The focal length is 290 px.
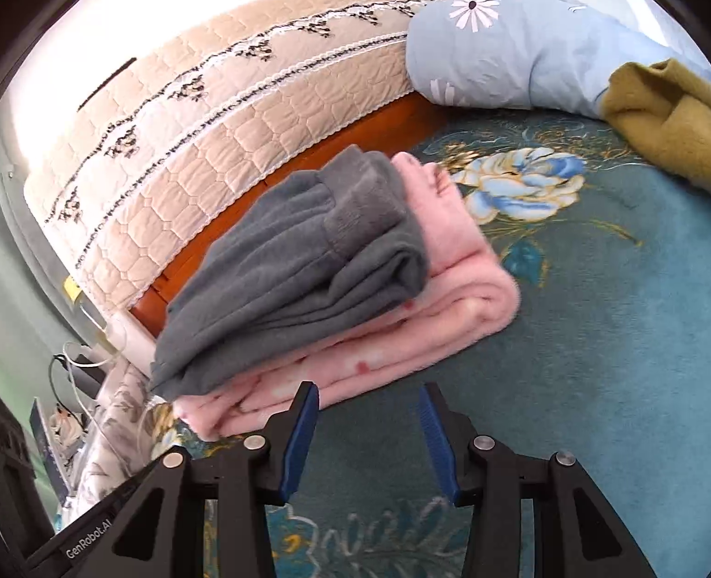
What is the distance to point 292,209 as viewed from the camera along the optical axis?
0.196 meters

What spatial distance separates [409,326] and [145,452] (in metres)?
0.370

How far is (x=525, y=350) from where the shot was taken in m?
0.117

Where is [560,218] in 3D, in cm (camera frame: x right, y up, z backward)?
(15.7, 5.8, -17.2)

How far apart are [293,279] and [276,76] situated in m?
0.529

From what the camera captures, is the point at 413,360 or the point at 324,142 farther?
the point at 324,142

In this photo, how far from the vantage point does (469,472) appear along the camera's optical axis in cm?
6.2

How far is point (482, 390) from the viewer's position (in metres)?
0.115

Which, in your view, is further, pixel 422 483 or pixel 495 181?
pixel 495 181

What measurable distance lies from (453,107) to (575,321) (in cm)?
74.9

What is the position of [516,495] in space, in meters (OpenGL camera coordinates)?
(0.040, -0.050, -0.047)

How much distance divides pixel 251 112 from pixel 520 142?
46.5 cm

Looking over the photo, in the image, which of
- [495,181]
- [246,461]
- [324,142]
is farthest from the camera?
[324,142]

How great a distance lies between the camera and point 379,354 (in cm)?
15.1

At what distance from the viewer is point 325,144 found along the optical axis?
53.2 cm

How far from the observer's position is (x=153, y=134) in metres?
0.368

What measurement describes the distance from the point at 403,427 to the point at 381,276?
7.4 cm

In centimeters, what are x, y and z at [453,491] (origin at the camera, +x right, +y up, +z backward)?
(2.5, -5.2, -5.6)

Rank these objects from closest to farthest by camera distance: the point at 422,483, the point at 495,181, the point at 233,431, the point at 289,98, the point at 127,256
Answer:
the point at 422,483 < the point at 233,431 < the point at 495,181 < the point at 127,256 < the point at 289,98

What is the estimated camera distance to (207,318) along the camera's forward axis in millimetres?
171

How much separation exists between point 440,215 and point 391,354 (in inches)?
3.06

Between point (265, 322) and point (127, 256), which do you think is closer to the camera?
point (265, 322)

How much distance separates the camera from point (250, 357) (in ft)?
0.539
